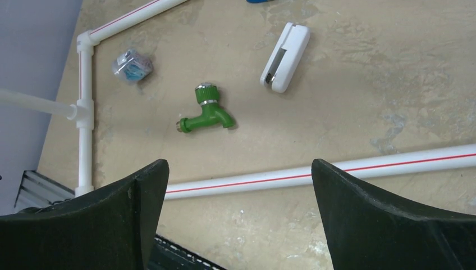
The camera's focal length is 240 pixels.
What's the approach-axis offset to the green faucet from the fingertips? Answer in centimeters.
20.1
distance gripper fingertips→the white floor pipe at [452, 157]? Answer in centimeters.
26.7
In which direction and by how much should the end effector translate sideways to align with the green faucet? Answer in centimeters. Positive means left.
4.5
